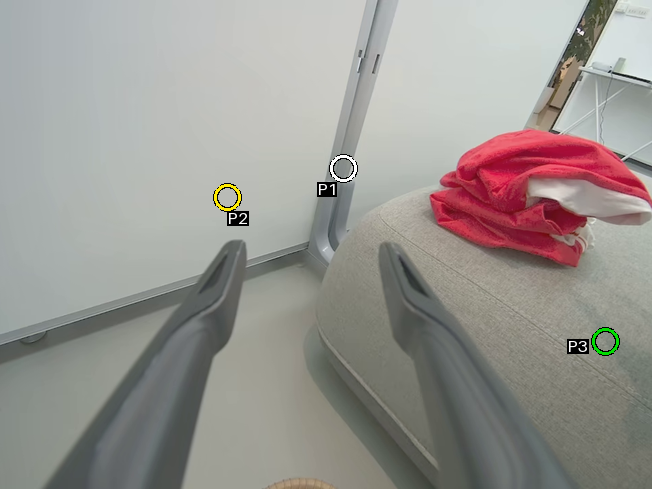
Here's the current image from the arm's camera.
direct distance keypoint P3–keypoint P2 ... 21.3 inches
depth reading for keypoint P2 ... 23.0 inches
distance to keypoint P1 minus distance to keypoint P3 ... 17.6 inches
